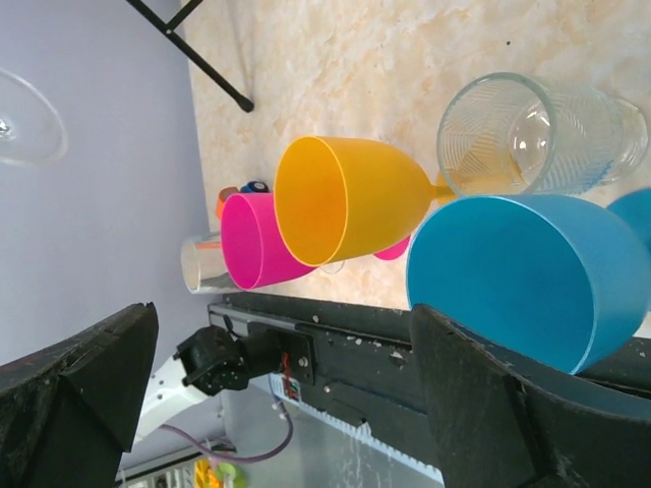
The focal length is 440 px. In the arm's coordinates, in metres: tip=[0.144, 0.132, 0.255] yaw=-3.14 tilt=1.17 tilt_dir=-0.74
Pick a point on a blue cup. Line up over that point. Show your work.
Blue cup: pixel (532, 264)
Where the gripper would land: (555, 255)
Gap right in the image ≈ -0.006 m
Gap up in the image ≈ -0.005 m
Image right, in the arm's axes = (cos(yaw), sin(yaw)) = (cos(-3.14), sin(-3.14)) = (-1.000, -0.002)
Image up, in the arm's axes = (-sin(yaw), cos(yaw)) = (0.002, -1.000)
Move = gap right × image right + gap up × image up = -0.006 × (-1.000, -0.002) + (-0.005) × (0.002, -1.000) = (0.006, 0.005) m
Target = tip + move = (0.144, 0.132) + (0.006, 0.005) = (0.150, 0.137) m
Length of the move = √(0.006² + 0.005²) = 0.008 m
Lined up before moving (within 0.02 m)? 0.008 < 0.02, so yes
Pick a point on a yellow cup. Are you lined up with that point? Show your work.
Yellow cup: pixel (355, 192)
Where the gripper would land: (555, 255)
Gap right in the image ≈ -0.071 m
Gap up in the image ≈ 0.031 m
Image right, in the arm's axes = (cos(yaw), sin(yaw)) = (cos(-3.14), sin(-3.14)) = (-1.000, -0.002)
Image up, in the arm's axes = (-sin(yaw), cos(yaw)) = (0.002, -1.000)
Move = gap right × image right + gap up × image up = -0.071 × (-1.000, -0.002) + 0.031 × (0.002, -1.000) = (0.071, -0.031) m
Target = tip + move = (0.144, 0.132) + (0.071, -0.031) = (0.215, 0.101) m
Length of the move = √(0.071² + (-0.031)²) = 0.077 m
Lined up (within 0.02 m)? 0.077 ≥ 0.02, so no
